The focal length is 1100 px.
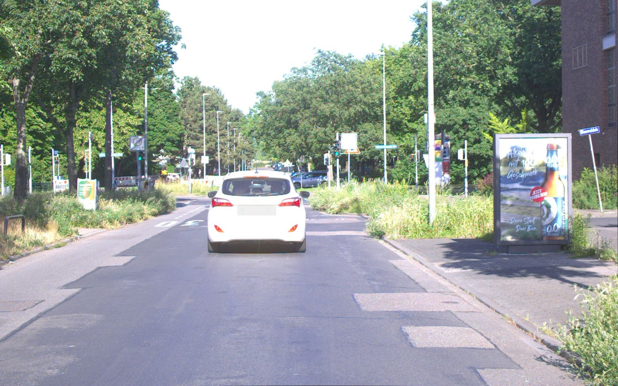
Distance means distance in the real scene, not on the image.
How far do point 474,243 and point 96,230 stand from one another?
11.4 meters

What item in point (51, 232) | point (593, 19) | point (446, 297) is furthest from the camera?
point (593, 19)

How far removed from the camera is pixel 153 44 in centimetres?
3381

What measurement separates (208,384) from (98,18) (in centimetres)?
2460

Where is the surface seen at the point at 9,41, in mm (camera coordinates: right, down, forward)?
(-6895, -3400, 25600)

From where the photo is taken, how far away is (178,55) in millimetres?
44369

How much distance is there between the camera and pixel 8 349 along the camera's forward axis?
9.61 meters

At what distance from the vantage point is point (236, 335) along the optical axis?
1026 cm

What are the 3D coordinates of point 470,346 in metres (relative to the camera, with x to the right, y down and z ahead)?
(1.45, 1.39, 9.75)

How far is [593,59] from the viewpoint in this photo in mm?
46436

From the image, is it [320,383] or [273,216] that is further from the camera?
[273,216]

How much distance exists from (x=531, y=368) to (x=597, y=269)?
24.3 ft

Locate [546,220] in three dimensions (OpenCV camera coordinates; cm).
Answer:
(402, 53, 1851)

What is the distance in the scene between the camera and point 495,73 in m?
59.4

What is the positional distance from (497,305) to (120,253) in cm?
963

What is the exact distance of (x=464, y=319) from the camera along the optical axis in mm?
11452

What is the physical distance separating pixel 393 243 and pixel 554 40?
3680cm

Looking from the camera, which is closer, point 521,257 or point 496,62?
point 521,257

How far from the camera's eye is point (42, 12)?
31.0 meters

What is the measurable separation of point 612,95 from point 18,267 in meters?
31.4

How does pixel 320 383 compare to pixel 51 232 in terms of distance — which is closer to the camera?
pixel 320 383

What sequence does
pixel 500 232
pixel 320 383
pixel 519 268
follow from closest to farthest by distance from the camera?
pixel 320 383 → pixel 519 268 → pixel 500 232

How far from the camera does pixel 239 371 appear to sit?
27.6ft
